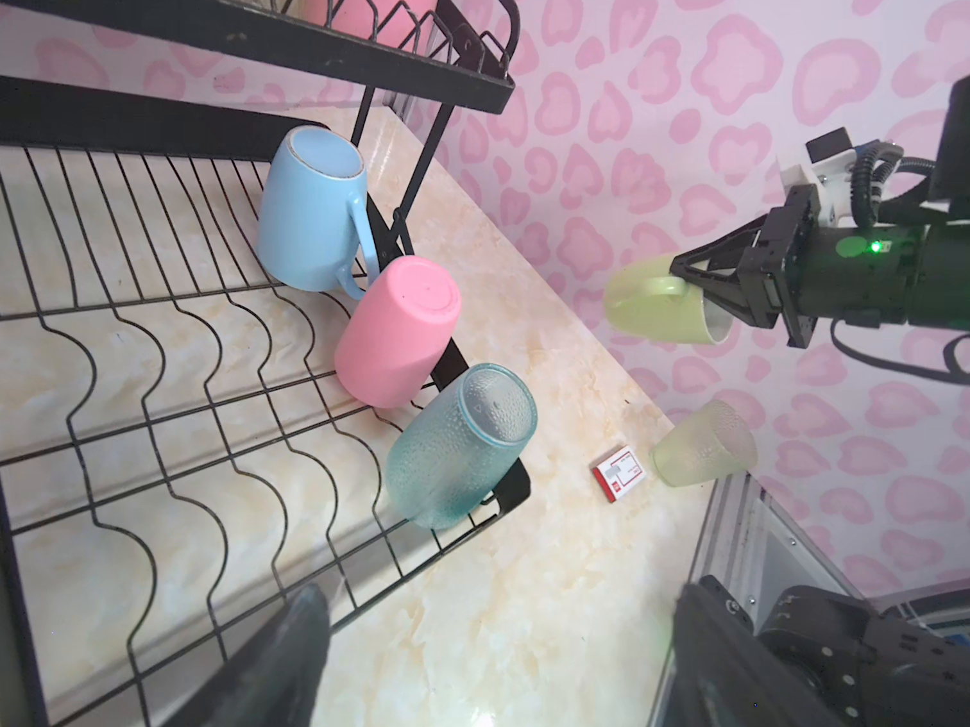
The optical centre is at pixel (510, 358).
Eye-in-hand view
Give the green tumbler's coordinates in the camera frame, in centimetres, with axes x right, y down, z forward.
(23.2, 8.7, 48.5)
how far is the pale green mug from the camera along each axis (x right, y down, z forward)? give three numbers in centimetres.
(13.5, -4.3, 37.9)
What are the coordinates, in centimetres, of the red-and-white card in a camera-centered frame with axes x right, y down, z forward?
(14.0, 11.7, 49.0)
